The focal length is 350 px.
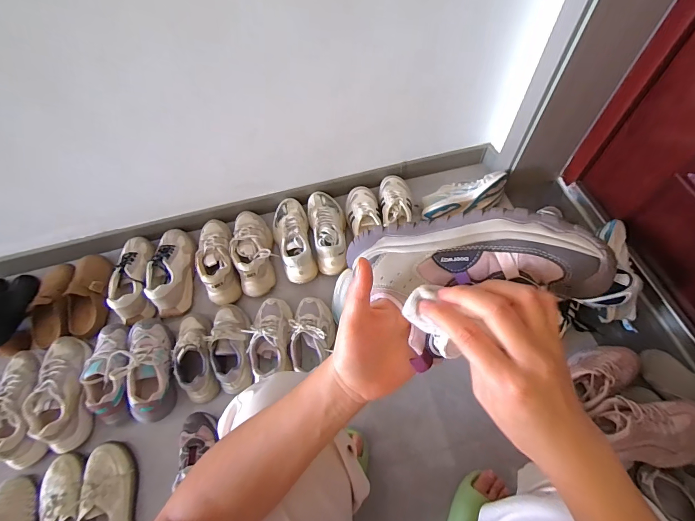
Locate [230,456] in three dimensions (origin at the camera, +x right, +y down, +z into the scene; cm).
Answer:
(-10.9, 18.2, 32.9)

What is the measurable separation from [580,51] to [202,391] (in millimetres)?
1088

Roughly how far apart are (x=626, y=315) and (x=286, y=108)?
3.071 ft

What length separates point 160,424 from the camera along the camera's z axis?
2.662 feet

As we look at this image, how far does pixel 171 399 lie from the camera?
80.6 centimetres

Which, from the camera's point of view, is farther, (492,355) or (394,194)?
(394,194)

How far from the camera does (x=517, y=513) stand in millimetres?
370

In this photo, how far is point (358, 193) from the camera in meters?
1.034

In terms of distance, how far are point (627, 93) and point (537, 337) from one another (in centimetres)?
87.7

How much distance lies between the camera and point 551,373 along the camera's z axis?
0.760 feet

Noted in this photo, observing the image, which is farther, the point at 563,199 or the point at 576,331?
the point at 563,199

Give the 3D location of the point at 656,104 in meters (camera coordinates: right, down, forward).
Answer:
(0.683, -0.345, 0.781)

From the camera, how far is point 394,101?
0.912m

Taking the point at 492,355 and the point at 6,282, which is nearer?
the point at 492,355

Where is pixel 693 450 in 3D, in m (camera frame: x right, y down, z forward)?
(0.614, 0.338, 0.627)

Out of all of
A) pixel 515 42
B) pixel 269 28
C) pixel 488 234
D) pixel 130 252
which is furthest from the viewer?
pixel 130 252

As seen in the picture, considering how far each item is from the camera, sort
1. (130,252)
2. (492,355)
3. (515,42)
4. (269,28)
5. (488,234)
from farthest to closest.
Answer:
(130,252) > (515,42) > (269,28) > (488,234) > (492,355)

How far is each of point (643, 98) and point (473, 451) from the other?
869mm

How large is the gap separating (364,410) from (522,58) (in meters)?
0.899

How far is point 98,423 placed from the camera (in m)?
0.816

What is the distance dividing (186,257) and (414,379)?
676 millimetres

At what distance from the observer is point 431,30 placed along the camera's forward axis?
0.772 metres

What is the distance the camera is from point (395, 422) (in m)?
0.786
